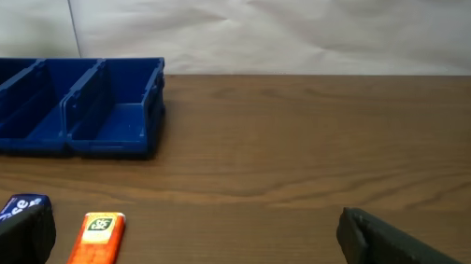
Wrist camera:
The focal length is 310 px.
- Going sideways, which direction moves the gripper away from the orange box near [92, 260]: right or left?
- right
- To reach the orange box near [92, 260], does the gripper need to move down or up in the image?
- down
